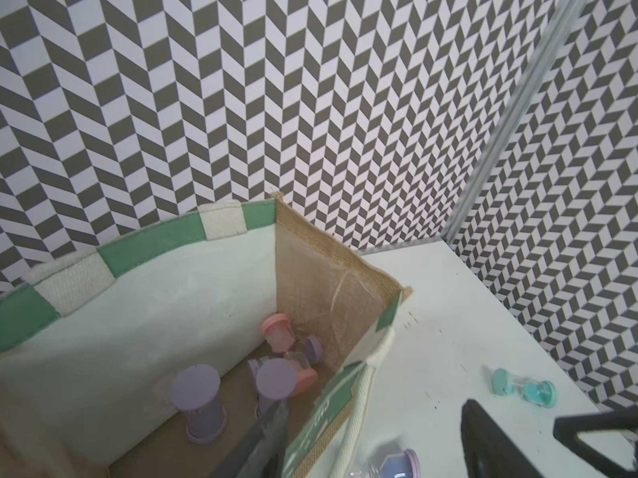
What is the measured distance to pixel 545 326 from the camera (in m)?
0.581

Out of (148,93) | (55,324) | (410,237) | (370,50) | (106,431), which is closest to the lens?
(55,324)

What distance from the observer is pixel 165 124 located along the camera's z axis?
0.372m

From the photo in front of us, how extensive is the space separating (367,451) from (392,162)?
47.4 centimetres

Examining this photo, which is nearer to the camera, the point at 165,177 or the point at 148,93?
the point at 148,93

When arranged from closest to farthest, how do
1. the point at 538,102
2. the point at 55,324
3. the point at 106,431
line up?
the point at 55,324 → the point at 106,431 → the point at 538,102

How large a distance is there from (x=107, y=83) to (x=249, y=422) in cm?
40.5

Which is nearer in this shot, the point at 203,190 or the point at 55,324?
the point at 55,324

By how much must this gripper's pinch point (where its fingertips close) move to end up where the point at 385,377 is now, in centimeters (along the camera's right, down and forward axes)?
(10.0, 16.4, 33.7)

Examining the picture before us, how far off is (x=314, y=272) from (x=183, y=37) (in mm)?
285

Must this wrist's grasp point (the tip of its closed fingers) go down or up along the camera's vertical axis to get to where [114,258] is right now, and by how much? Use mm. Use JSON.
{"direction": "up", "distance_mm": 39}

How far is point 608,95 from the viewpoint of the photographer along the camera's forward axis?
42.3cm

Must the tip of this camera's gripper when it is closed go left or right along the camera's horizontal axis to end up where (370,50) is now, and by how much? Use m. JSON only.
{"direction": "right", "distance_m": 0.067}

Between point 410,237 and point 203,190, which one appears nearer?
point 203,190

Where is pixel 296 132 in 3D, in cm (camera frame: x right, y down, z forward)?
(-3.1, -15.6, 43.8)

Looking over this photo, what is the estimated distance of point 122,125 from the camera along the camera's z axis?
1.172ft

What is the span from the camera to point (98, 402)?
25.9cm

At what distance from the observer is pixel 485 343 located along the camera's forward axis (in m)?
0.508

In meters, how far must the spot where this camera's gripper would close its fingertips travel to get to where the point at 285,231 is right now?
0.246

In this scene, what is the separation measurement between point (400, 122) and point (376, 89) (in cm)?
8.4

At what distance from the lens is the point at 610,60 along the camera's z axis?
1.362 feet

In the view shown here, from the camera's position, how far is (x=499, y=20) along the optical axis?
441 mm

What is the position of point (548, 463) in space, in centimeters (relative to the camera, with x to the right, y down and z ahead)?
(35.8, 33.1, 36.1)

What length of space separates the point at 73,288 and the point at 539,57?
0.778 meters

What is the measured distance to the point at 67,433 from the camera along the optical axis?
248mm

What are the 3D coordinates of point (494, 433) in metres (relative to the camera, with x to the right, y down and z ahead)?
(0.047, 0.049, 0.065)

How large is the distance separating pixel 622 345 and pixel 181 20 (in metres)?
0.868
